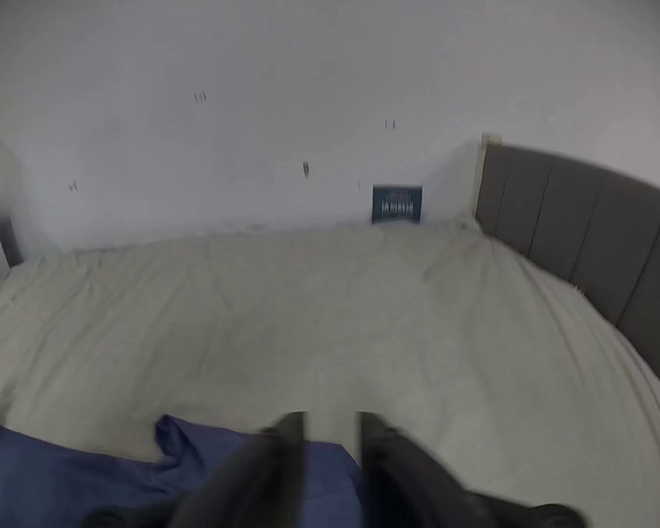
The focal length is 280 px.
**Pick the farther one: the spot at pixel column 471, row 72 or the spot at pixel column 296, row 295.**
The spot at pixel column 471, row 72.

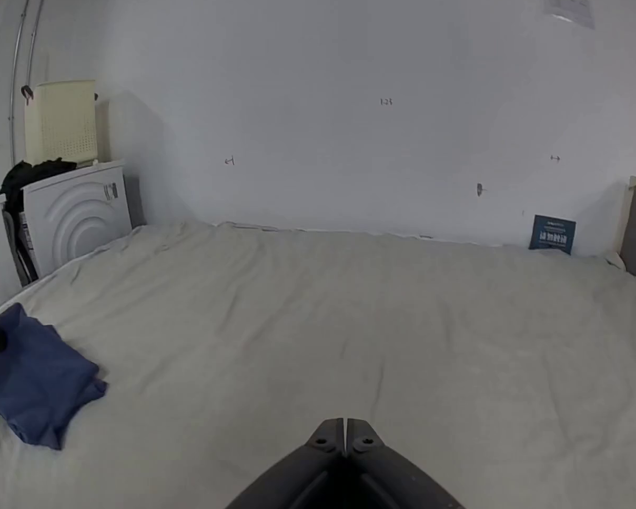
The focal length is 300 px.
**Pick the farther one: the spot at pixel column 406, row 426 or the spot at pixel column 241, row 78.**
The spot at pixel column 241, row 78.

